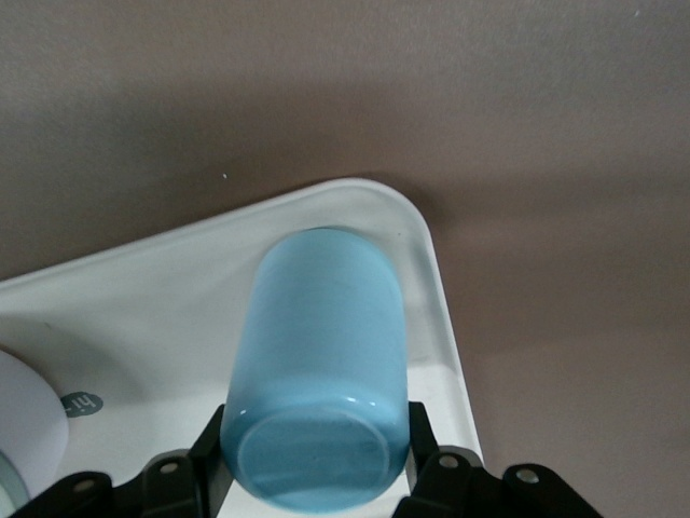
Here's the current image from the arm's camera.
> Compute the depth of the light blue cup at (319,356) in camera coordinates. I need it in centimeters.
12.7 cm
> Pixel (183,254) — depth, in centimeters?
18.7 cm
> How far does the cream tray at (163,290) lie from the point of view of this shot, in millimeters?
194 mm
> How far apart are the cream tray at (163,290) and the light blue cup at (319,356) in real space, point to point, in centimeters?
10.4 cm
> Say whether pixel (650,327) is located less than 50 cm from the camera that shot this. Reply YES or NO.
YES
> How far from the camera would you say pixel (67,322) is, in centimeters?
20.0 cm
